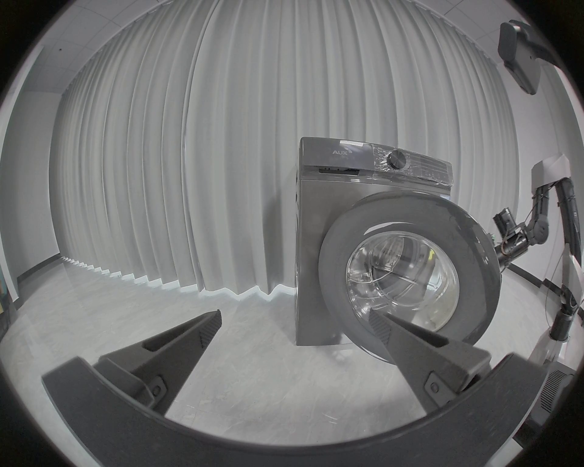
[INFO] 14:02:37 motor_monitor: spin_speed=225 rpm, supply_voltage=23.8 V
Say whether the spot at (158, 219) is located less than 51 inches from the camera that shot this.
yes
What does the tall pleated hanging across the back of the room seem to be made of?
Pale fabric
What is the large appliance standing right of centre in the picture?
It is a front-loading washing machine or dryer.
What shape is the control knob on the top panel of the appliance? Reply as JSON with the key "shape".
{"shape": "round"}
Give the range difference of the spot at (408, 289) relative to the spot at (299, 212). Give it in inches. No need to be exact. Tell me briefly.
The extra depth of the spot at (408, 289) over the spot at (299, 212) is 3 inches.
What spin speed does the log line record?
The log line records a spin speed of 225 rpm.
